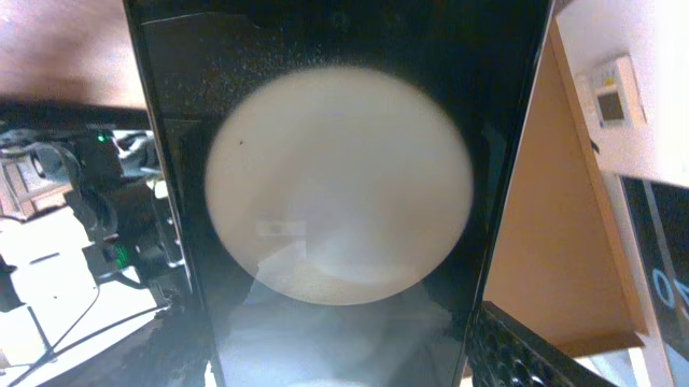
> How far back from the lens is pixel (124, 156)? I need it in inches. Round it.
The camera is 20 inches from pixel (124, 156).
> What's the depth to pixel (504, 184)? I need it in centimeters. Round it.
Around 7 centimeters.
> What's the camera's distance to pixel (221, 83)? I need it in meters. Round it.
Depth: 0.06 meters.
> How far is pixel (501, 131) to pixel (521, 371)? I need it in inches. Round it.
Straight line: 2 inches.
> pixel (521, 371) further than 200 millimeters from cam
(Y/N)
N
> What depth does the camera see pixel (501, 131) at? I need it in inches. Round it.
The camera is 3 inches from pixel (501, 131).
